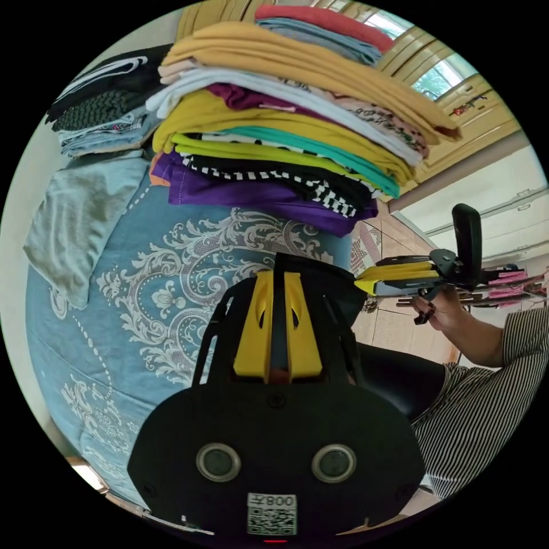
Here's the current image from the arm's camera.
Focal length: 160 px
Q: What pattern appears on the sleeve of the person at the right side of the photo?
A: The sleeve has a pattern of narrow dark and light stripes.
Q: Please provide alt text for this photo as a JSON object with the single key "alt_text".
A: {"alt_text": "Fisheye view of a black and yellow gripper above a blue patterned bedspread, with piles of clothing and a person holding a similar gripper."}
Q: Which is the closer of the two, the stacked clothes at column 285, row 142 or point column 250, row 225?
A: the stacked clothes at column 285, row 142
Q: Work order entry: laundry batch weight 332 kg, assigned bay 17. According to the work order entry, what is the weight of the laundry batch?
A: The laundry batch weight is recorded as 332 kg.
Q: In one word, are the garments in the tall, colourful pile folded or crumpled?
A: Folded
Q: depth of point column 394, row 186
[centimetres]
A: 19.7 centimetres
